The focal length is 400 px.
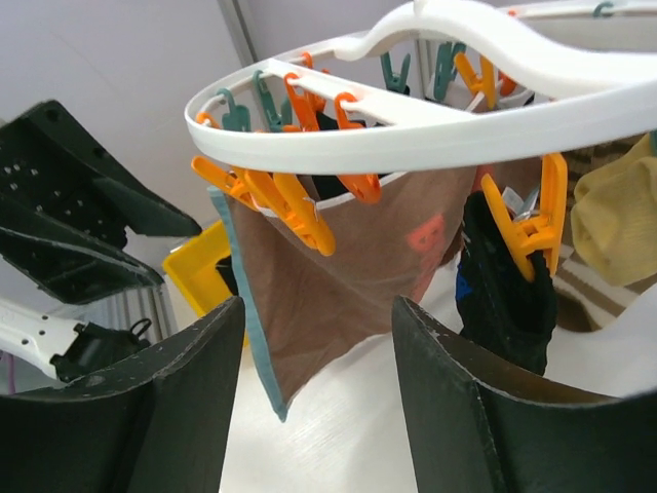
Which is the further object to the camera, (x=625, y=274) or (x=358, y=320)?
(x=358, y=320)

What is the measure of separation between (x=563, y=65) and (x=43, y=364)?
0.586 meters

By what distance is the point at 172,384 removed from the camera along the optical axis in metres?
0.076

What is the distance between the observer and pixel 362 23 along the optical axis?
29.80 inches

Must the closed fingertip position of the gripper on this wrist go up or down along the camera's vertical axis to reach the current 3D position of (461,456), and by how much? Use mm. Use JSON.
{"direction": "down", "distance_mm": 19}

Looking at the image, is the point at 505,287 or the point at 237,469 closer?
the point at 505,287

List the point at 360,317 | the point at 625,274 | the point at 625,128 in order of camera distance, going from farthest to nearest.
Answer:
1. the point at 360,317
2. the point at 625,274
3. the point at 625,128

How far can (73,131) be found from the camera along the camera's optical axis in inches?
9.88

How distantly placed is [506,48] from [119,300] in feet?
2.606

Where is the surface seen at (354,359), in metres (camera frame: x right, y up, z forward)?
(0.037, -0.154, 0.562)

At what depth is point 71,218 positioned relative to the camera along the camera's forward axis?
0.852 ft

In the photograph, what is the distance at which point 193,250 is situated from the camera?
75.2 centimetres

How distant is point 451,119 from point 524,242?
0.212 ft

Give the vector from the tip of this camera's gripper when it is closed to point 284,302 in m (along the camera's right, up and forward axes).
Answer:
(-0.036, -0.028, 0.217)

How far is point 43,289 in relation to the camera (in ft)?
0.817

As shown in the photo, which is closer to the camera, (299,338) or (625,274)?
(625,274)

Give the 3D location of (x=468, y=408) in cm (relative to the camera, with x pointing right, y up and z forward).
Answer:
(2.5, -2.9, 7.2)

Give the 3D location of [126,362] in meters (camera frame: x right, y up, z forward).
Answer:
(-0.042, -0.024, 0.084)

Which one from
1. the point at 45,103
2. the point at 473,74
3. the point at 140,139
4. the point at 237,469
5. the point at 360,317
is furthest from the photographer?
the point at 140,139

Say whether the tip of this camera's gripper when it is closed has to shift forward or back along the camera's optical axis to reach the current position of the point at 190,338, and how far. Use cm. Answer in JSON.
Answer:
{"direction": "back", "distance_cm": 4.9}

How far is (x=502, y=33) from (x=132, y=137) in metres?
0.673

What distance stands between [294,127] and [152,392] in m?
0.293

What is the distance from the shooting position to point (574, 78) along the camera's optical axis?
0.544 feet

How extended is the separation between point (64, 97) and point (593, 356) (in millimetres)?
837

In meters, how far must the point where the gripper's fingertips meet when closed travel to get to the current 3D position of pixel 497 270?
0.087

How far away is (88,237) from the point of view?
0.226 metres

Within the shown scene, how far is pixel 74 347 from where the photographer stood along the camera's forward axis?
0.501m
